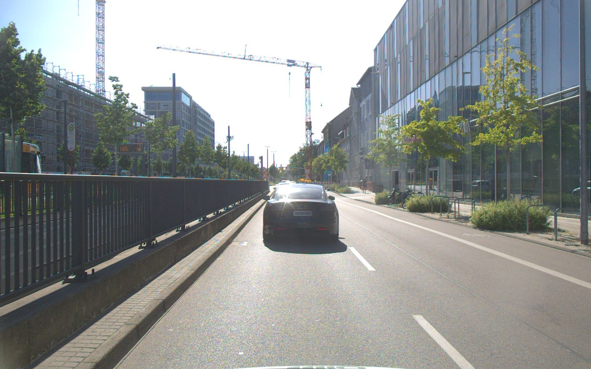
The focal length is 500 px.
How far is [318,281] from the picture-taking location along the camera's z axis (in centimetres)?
770

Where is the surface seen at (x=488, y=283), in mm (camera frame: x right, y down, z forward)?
(2930, 1512, 7726)

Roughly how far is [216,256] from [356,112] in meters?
68.4

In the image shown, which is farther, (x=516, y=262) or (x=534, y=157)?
(x=534, y=157)

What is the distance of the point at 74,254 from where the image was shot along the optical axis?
472 cm

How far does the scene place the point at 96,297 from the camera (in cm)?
480

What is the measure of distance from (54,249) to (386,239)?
10.2 m

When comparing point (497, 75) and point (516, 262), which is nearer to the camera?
point (516, 262)

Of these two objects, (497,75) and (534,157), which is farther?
(534,157)

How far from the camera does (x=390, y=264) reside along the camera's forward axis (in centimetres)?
959

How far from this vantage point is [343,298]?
6.64 m

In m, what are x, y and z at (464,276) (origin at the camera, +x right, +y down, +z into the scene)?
(2.76, 1.53, 8.36)

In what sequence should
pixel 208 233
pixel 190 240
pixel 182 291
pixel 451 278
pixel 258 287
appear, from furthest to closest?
pixel 208 233 > pixel 190 240 > pixel 451 278 > pixel 258 287 > pixel 182 291

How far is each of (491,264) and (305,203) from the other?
4323mm

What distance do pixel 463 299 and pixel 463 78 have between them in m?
27.8

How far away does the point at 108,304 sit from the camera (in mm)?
5038

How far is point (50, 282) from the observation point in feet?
13.6

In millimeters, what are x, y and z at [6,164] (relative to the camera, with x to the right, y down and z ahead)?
(-10722, -605, 18170)

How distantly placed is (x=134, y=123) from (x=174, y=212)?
20.2m

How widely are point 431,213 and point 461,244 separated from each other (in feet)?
40.4

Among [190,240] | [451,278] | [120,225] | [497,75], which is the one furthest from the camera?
[497,75]

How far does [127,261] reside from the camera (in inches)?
242

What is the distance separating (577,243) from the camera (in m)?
12.7
